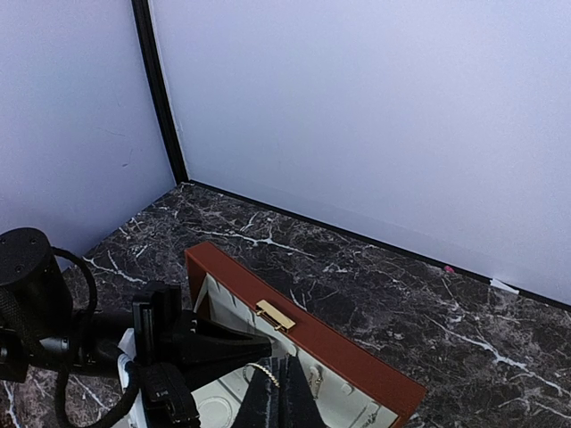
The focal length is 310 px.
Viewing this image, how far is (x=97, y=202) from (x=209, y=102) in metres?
0.370

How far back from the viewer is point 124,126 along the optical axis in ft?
2.221

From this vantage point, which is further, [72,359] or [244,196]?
[244,196]

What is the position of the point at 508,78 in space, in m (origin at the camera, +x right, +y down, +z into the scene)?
(0.315, -0.187, 0.305)

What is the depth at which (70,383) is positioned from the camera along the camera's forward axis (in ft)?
1.195

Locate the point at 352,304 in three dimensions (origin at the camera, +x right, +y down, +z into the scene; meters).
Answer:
(0.122, 0.144, 0.467)

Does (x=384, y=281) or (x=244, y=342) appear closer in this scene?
(x=244, y=342)

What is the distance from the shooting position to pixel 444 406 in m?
0.309

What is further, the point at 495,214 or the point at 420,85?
the point at 495,214

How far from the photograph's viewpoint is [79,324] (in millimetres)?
183

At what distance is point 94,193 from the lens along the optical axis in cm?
65.9

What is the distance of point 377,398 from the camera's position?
15.8 centimetres

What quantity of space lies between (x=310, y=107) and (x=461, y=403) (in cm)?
53.2

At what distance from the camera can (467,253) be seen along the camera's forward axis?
0.489 metres

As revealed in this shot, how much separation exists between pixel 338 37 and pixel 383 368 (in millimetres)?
452

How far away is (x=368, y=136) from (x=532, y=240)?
345 mm

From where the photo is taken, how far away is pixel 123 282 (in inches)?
21.37

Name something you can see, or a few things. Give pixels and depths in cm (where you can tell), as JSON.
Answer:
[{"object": "gold clasp", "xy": [275, 315], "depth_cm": 21.2}, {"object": "chain", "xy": [267, 371]}]
